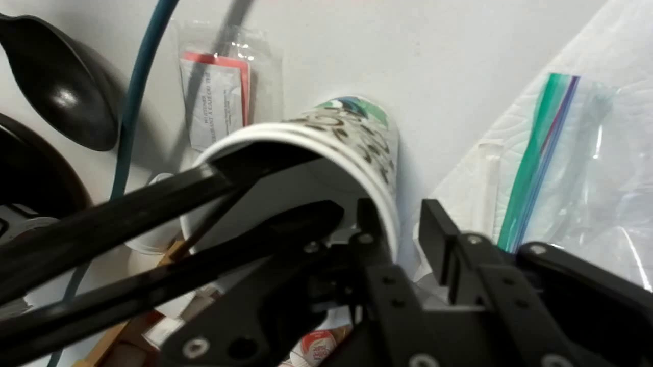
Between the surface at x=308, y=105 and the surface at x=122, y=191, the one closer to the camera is the surface at x=308, y=105.
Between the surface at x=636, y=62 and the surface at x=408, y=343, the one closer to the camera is the surface at x=408, y=343.
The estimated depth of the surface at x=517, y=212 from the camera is 9in.
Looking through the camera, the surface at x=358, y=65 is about 9in away.
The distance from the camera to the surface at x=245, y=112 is 10in.
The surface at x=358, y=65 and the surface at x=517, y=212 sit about 5in from each other.
